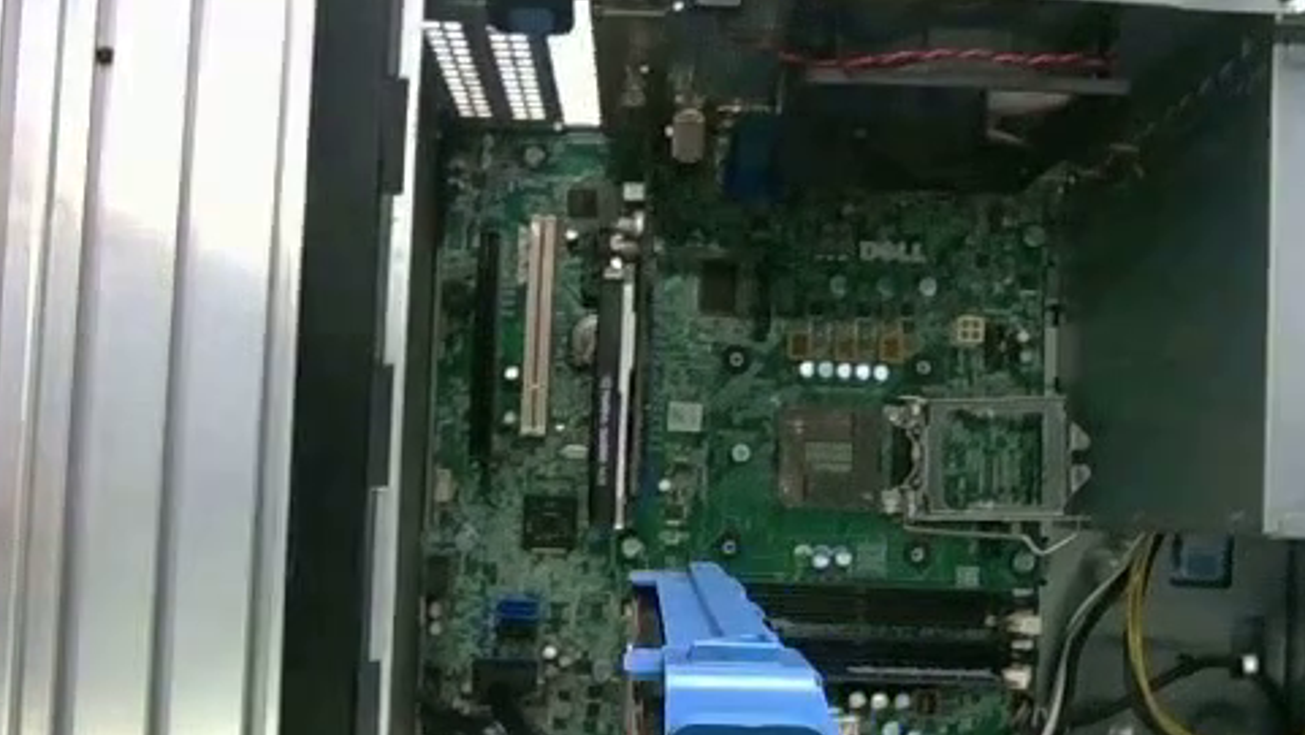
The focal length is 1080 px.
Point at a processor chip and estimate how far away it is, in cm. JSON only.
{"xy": [831, 443], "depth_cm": 42.9}
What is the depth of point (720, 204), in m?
0.433
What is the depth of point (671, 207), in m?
0.433
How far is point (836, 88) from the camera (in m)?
0.299
